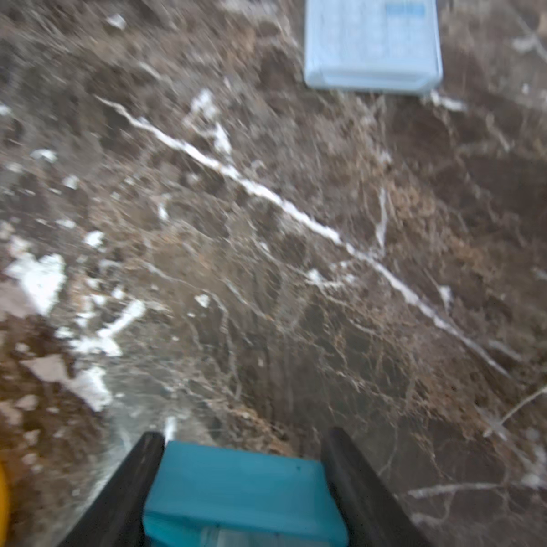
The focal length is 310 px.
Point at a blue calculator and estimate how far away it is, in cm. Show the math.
Location: (371, 47)
Endpoints: (304, 48), (440, 48)
Span in the image = 440 − 304 = 136 px
Physical span ≈ 8.1 cm
Distance = focal length × physical span ÷ span in the image = 310 × 8.1 ÷ 136 = 18.5 cm
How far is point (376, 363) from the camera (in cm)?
16.0
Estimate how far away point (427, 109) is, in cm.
19.4
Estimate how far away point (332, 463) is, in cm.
8.2
